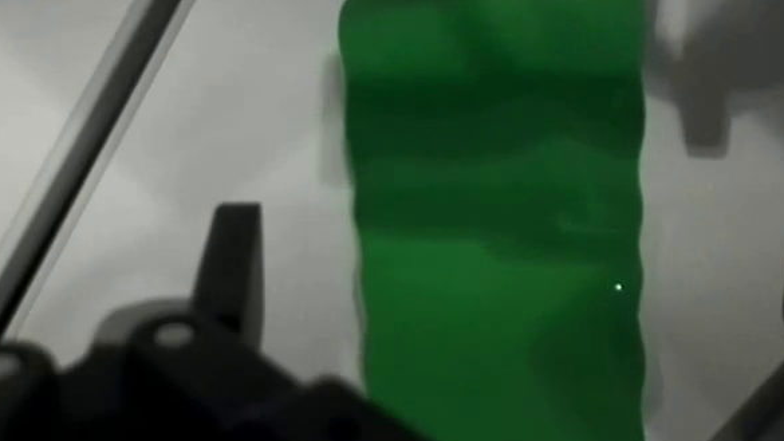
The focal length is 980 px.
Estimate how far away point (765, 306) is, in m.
0.21
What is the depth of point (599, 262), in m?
0.20
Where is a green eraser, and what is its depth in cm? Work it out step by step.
Pixel: (499, 208)
Endpoints: (353, 211), (642, 206)
Span in the image = sqrt((642 - 353)**2 + (211 - 206)**2) = 289 px
Physical span ~ 5.7 cm
Distance = focal length * physical span / span in the image = 980 * 5.7 / 289 = 19.3 cm
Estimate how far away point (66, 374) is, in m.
0.12
